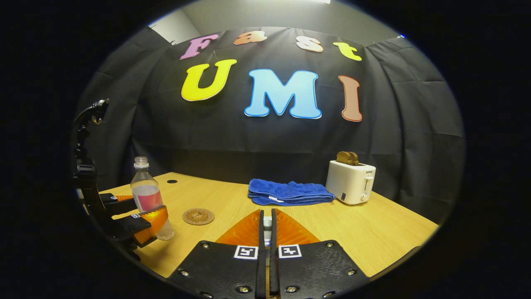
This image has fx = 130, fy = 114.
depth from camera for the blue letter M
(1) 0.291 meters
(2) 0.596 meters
2
